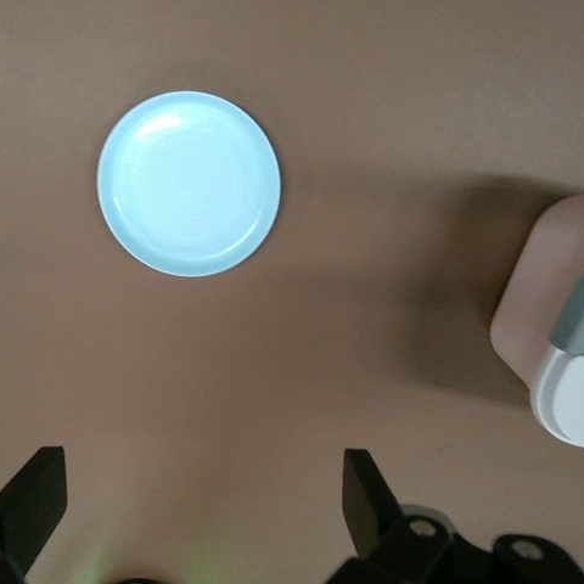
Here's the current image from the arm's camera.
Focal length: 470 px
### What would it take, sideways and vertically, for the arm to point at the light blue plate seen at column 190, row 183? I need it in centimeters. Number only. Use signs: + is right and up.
[-3.6, 15.2]

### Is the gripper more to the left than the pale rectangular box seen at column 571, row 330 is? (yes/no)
Yes

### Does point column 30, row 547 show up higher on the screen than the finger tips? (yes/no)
No

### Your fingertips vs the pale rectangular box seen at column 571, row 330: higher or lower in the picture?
Lower

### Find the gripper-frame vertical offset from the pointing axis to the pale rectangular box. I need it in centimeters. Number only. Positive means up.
1.6

